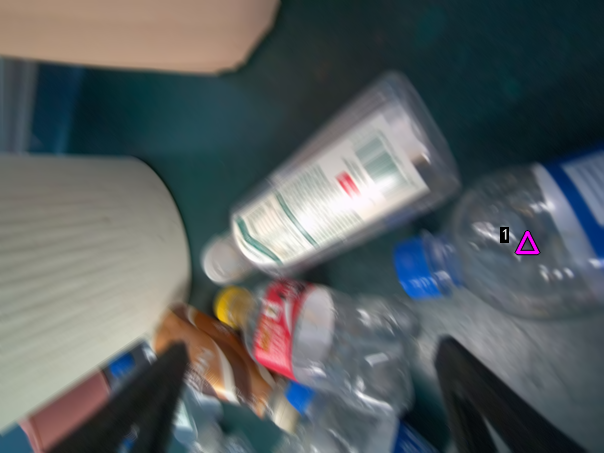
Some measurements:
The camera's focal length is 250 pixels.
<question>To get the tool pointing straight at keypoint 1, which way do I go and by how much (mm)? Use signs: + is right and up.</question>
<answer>(85, 34)</answer>
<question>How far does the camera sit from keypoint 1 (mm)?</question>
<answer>95</answer>
